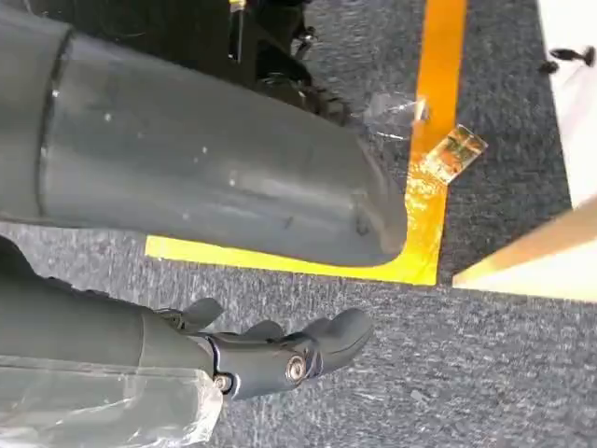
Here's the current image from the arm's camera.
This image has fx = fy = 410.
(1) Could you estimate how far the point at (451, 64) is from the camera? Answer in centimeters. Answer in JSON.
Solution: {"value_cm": 68.9}
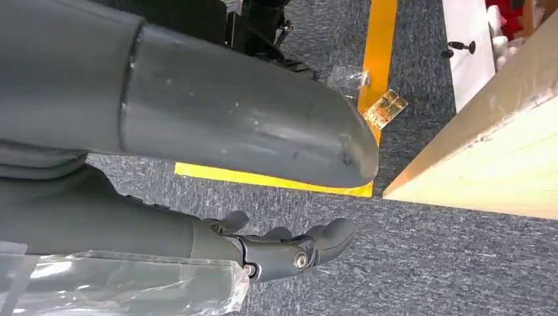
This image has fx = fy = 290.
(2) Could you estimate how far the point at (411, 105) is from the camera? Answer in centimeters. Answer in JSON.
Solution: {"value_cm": 65.7}
